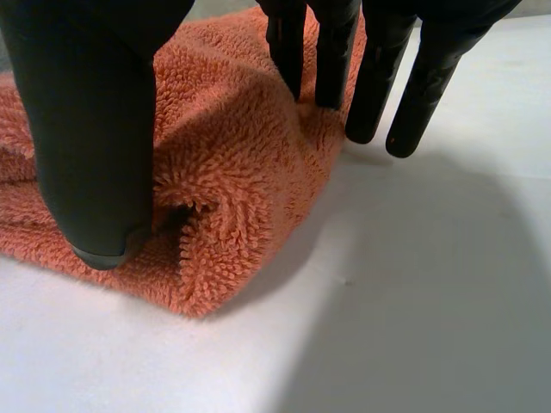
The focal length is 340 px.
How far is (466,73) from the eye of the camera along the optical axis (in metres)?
0.255

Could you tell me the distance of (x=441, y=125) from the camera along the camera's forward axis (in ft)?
0.604

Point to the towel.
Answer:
(233,172)

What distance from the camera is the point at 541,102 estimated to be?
18.9cm

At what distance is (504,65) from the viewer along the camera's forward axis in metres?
0.258
